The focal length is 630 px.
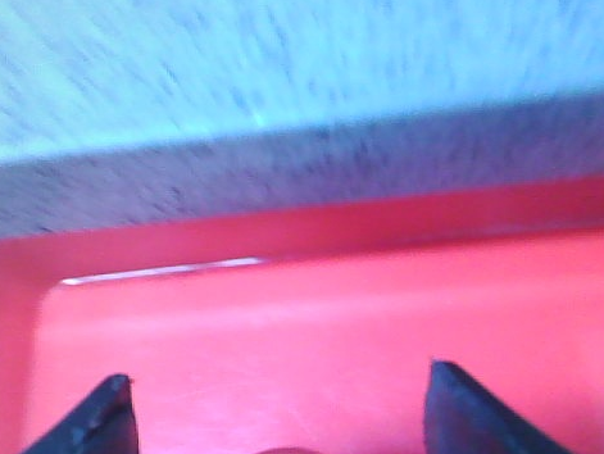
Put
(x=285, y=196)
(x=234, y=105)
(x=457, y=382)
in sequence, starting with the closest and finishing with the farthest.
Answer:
1. (x=457, y=382)
2. (x=234, y=105)
3. (x=285, y=196)

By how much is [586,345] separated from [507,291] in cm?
2.8

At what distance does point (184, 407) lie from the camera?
208mm

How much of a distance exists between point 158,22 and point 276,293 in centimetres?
10.2

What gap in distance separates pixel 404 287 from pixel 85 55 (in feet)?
0.406

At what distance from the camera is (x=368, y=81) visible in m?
0.140

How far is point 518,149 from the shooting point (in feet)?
0.535

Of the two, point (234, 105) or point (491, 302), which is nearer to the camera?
point (234, 105)

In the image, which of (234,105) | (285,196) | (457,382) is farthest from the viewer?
(285,196)

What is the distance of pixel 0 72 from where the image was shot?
15.3 centimetres

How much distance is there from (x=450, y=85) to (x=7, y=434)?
178mm

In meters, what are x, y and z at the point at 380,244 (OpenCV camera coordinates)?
(0.027, 0.006, 0.217)

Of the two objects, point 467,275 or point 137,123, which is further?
point 467,275

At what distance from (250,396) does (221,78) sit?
0.109 metres

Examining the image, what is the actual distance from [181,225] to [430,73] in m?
0.091

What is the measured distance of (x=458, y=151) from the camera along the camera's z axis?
161 millimetres

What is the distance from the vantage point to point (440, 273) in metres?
0.215

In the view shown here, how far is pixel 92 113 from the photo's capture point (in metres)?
0.146

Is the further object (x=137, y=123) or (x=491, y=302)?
(x=491, y=302)

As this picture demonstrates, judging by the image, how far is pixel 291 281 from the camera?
221mm

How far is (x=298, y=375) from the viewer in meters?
0.207

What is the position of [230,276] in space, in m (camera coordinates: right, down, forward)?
(-0.026, 0.018, 0.224)

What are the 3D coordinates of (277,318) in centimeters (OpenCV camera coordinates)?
(-0.8, 3.2, 21.6)
